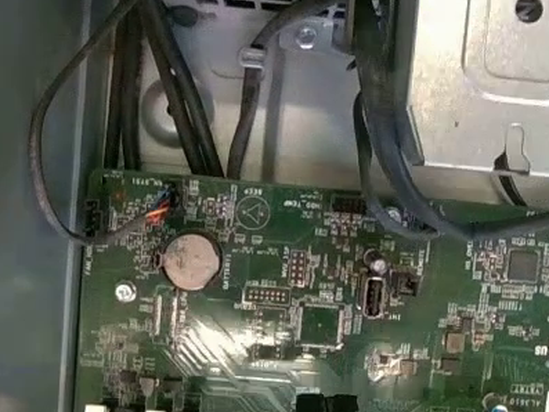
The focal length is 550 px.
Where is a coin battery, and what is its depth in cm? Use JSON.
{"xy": [192, 259], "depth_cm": 19.5}
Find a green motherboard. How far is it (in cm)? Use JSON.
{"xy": [275, 325], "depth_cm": 20.3}
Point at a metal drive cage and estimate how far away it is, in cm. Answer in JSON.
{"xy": [523, 33], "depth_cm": 11.7}
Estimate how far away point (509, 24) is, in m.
0.117
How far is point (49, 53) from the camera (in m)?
0.161
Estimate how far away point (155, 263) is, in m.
0.200
